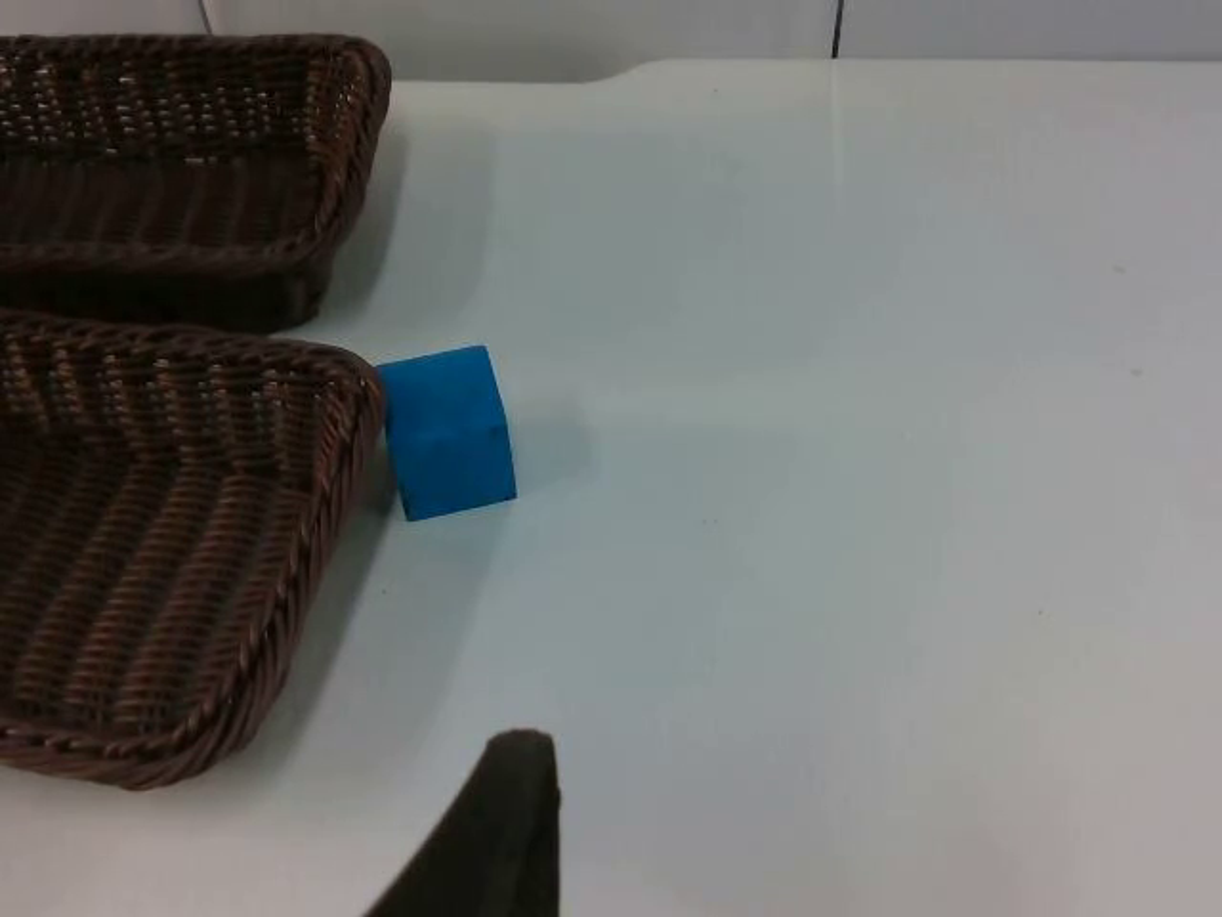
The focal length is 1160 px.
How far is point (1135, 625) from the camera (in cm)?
45.5
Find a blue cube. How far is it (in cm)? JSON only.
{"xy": [447, 430], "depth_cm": 46.9}
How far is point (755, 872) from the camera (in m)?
0.396
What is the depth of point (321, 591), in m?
0.479
